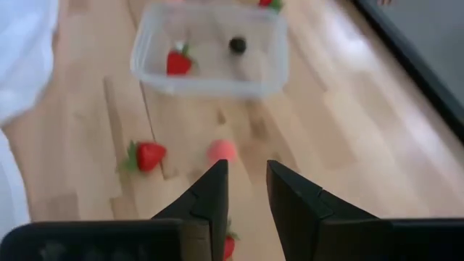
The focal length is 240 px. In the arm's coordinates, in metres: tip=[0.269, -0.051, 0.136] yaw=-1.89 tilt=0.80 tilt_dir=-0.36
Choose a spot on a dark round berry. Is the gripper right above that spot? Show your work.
Dark round berry: pixel (237, 45)
Going straight down, the gripper lands at: (234, 209)
Offset right in the picture ≈ 0.004 m
Offset up in the picture ≈ 0.206 m
Picture right, in the arm's axes = (cos(yaw), sin(yaw)) = (cos(-1.89), sin(-1.89)) = (-0.314, -0.949)
Picture up, in the arm's axes = (-sin(yaw), cos(yaw)) = (0.949, -0.314)
Move = offset right * picture right + offset up * picture up = 0.004 * (-0.314, -0.949) + 0.206 * (0.949, -0.314) = (0.194, -0.068) m
Goal = tip + move = (0.269, -0.051) + (0.194, -0.068) = (0.463, -0.119) m
Distance to move = sqrt(0.194^2 + (-0.068)^2) = 0.206 m
Lined up (within 0.02 m)? 0.206 >= 0.02, so no
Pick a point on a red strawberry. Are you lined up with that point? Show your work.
Red strawberry: pixel (177, 61)
Going straight down, the gripper lands at: (234, 209)
Offset right in the picture ≈ -0.070 m
Offset up in the picture ≈ 0.168 m
Picture right, in the arm's axes = (cos(yaw), sin(yaw)) = (cos(-1.89), sin(-1.89)) = (-0.314, -0.949)
Picture up, in the arm's axes = (-sin(yaw), cos(yaw)) = (0.949, -0.314)
Move = offset right * picture right + offset up * picture up = -0.070 * (-0.314, -0.949) + 0.168 * (0.949, -0.314) = (0.181, 0.014) m
Goal = tip + move = (0.269, -0.051) + (0.181, 0.014) = (0.450, -0.037) m
Distance to move = sqrt(0.181^2 + 0.014^2) = 0.182 m
Lined up (within 0.02 m)? 0.182 >= 0.02, so no
